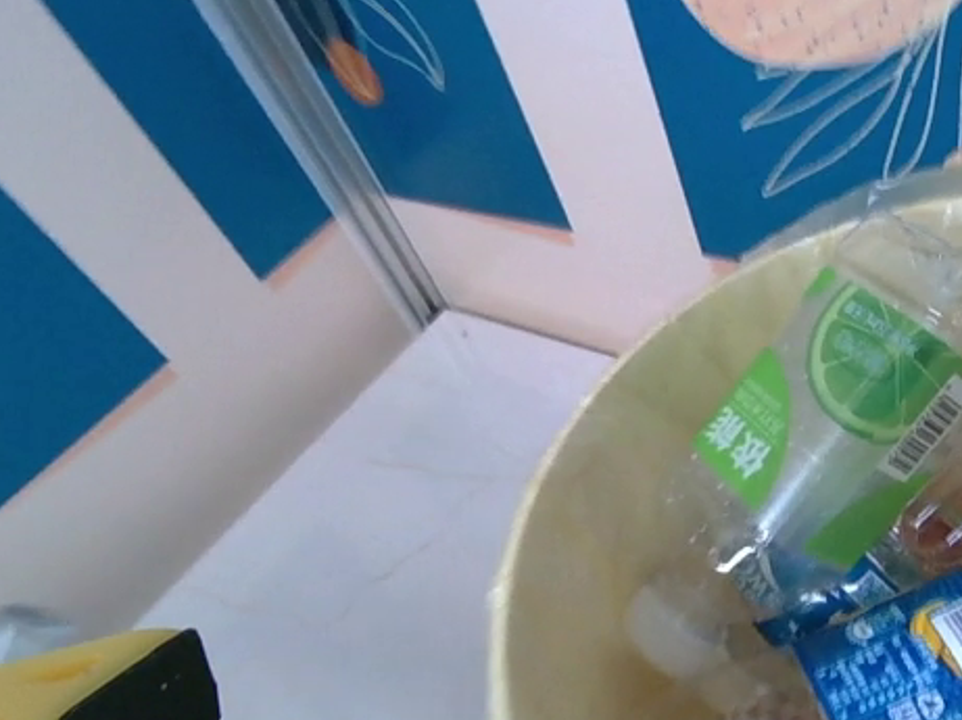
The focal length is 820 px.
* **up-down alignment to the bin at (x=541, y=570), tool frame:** down 0.086 m
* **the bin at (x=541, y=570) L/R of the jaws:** left
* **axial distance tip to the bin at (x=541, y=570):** 0.121 m
